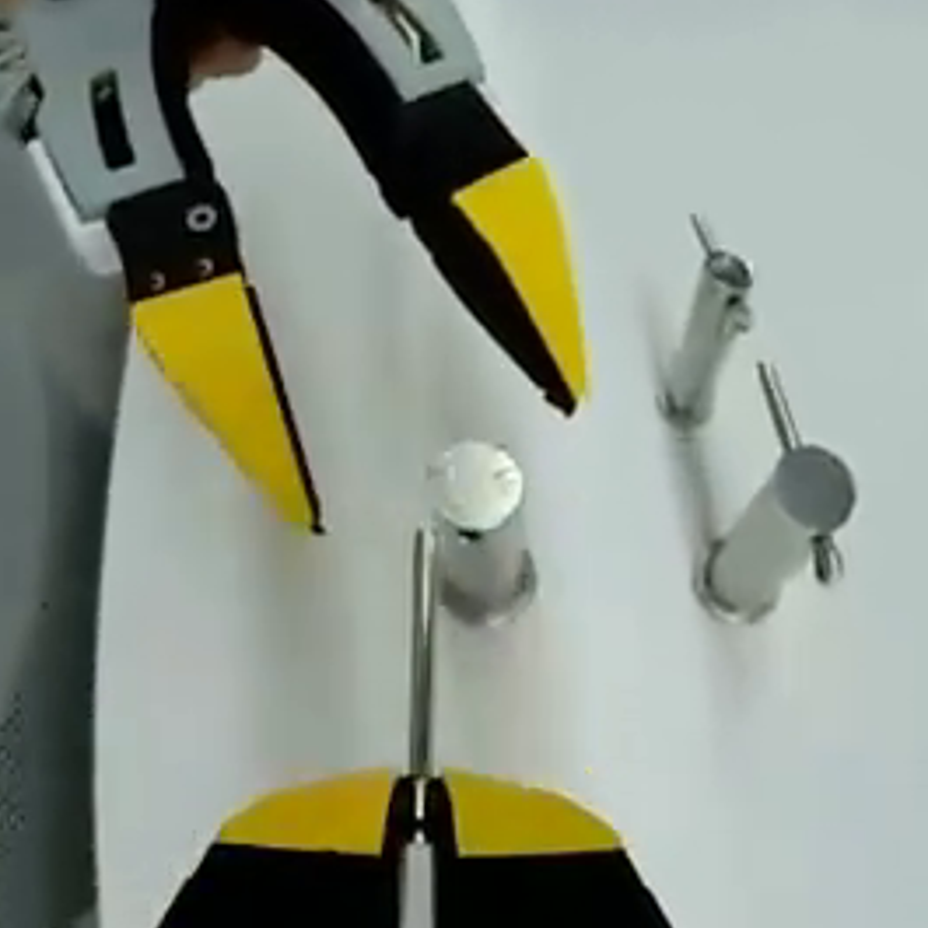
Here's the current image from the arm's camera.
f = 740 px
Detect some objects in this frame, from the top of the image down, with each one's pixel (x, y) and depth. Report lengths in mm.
silver metal cylinder: [719, 302]; 165 mm
silver metal cylinder: [810, 495]; 131 mm
silver metal cylinder: [485, 558]; 156 mm

